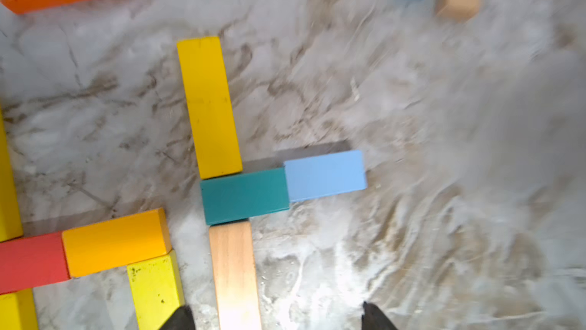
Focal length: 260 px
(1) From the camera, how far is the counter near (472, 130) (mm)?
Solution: Roughly 226 mm.
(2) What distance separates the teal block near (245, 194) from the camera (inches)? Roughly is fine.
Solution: About 7 in.
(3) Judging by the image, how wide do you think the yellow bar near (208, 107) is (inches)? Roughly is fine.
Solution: Around 1 in, I'd say.
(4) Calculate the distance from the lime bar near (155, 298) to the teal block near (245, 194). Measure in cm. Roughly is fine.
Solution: Close to 9 cm.
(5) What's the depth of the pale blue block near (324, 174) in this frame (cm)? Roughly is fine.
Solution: About 19 cm.
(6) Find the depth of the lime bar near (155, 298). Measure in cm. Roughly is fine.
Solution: 17 cm or so.
